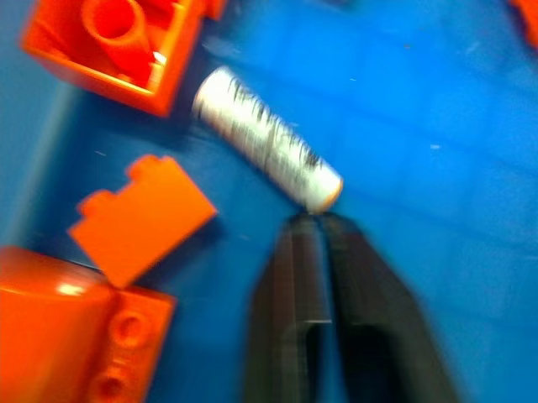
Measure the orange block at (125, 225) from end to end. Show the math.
Actual size ~ 3.1 cm
Edge pixels: (89, 255), (187, 177)
Size in pixels = sqrt((187 - 89)**2 + (255 - 177)**2) = 125 px
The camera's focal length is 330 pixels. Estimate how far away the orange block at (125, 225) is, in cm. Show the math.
Depth = focal length * actual size / size in pixels = 330 * 3.1 / 125 = 8.2 cm
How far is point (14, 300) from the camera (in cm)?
6.4
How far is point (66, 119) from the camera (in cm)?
9.2
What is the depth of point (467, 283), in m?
0.112
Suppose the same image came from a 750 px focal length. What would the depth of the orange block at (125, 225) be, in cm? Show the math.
Depth = focal length * actual size / size in pixels = 750 * 3.1 / 125 = 18.6 cm
